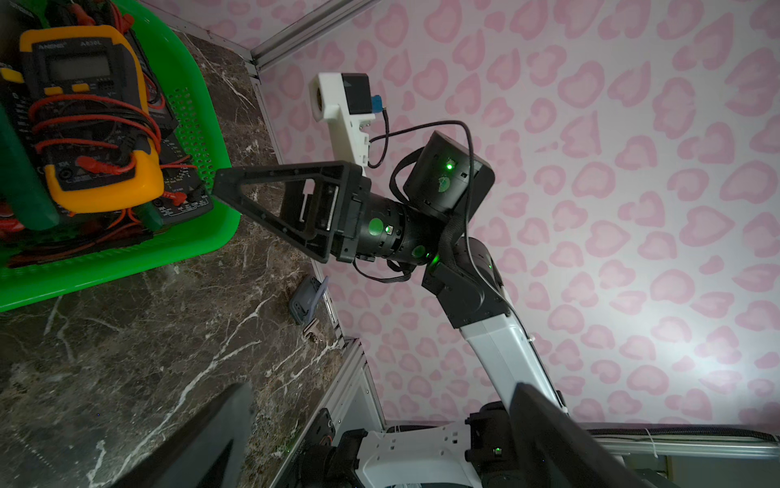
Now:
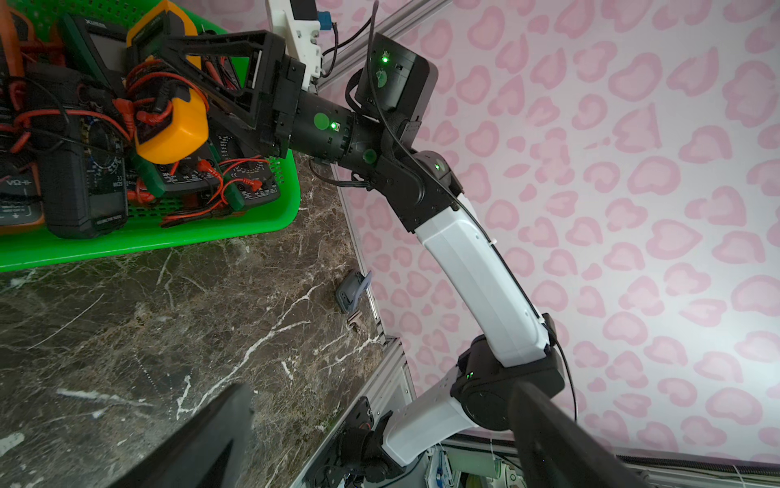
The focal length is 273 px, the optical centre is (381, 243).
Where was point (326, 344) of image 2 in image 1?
[280, 362]
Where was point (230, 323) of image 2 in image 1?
[159, 363]
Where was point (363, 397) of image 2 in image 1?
[323, 409]
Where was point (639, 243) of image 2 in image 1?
[579, 242]
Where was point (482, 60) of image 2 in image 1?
[439, 54]
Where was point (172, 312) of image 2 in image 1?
[71, 366]
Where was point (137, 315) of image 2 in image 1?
[16, 381]
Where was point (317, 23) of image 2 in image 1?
moved
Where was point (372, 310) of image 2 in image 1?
[329, 314]
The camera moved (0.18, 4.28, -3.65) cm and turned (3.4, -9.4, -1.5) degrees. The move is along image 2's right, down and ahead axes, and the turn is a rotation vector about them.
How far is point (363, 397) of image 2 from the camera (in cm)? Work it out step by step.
Match in image 1: (323, 409)
Lens distortion: small, but non-square pixels can throw off triangulation
Estimated depth ≈ 62.7 cm
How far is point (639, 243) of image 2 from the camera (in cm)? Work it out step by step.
Match in image 1: (579, 242)
Lens distortion: small
Without the rotation = (579, 242) rotated by (-3.4, 9.4, 1.5) degrees = (658, 266)
Parallax in y = 266 - 243 = 23 px
Pixels from centre = 266 - 243 = 23 px
Depth = (focal length * move down - pixels from centre * move ahead) / parallax = (273 * 4.28 - 23 * (-3.65)) / 23 = (1168.44 - (-83.95)) / 23 = 1252.39 / 23 = 54.5 cm
